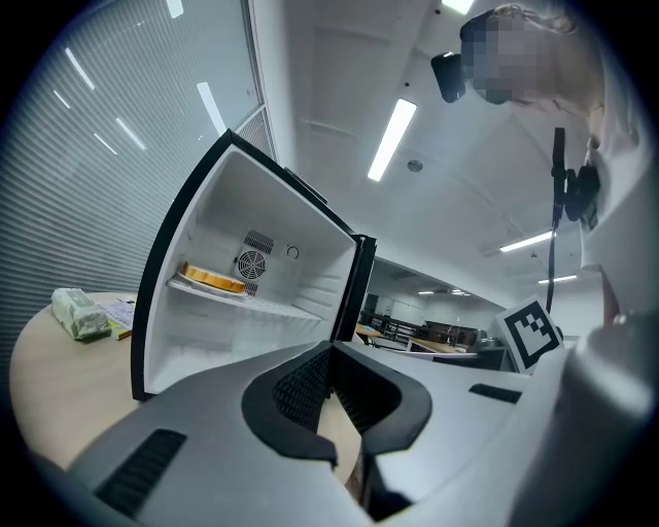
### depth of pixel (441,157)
I'd say 2.07 m.

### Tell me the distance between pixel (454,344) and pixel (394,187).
Estimated: 3.95 m.

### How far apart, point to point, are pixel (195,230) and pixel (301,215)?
Approximately 0.26 m.

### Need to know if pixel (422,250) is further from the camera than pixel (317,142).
yes

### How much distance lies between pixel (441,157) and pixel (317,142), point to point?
Somewhere around 2.17 m.

